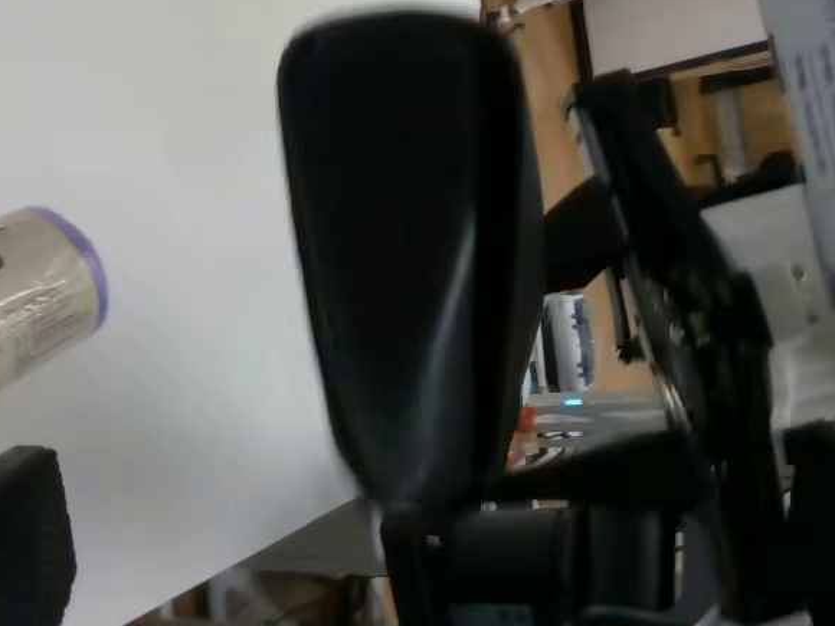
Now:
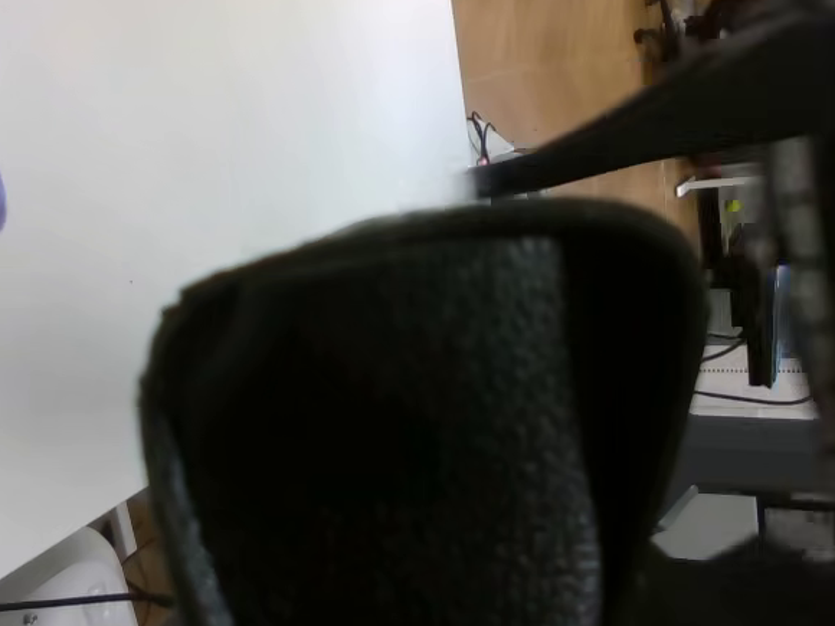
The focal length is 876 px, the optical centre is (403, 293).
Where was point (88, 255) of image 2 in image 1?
[168, 358]
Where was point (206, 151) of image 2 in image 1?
[275, 273]
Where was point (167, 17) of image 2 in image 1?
[248, 158]
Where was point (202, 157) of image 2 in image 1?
[271, 278]
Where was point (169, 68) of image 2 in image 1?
[247, 200]
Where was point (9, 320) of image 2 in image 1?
[97, 411]
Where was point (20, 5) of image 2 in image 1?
[128, 144]
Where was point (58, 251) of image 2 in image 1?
[143, 353]
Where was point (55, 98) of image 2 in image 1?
[150, 222]
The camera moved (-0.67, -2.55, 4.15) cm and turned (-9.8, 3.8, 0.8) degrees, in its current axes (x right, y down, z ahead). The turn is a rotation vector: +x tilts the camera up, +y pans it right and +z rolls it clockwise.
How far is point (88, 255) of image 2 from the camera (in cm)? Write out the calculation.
Match in image 1: (168, 358)
Lens distortion: small
Corrected for the turn = (168, 358) rotated by (9.8, -3.8, -0.8) degrees = (104, 211)
Parallax in y = 211 - 255 = -44 px
Pixels from centre = 211 - 293 = -82 px
Depth = (focal length * move down - pixels from centre * move ahead) / parallax = (876 * (-2.55) - (-82) * 4.15) / (-44) = (-2233.8 - (-340.3)) / (-44) = -1893.5 / (-44) = 43.0 cm
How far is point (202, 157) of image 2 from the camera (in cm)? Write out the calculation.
Match in image 1: (271, 278)
Lens distortion: small
Corrected for the turn = (271, 278) rotated by (9.8, -3.8, -0.8) degrees = (207, 127)
Parallax in y = 127 - 157 = -30 px
Pixels from centre = 127 - 293 = -166 px
Depth = (focal length * move down - pixels from centre * move ahead) / parallax = (876 * (-2.55) - (-166) * 4.15) / (-30) = (-2233.8 - (-688.9)) / (-30) = -1544.9 / (-30) = 51.5 cm
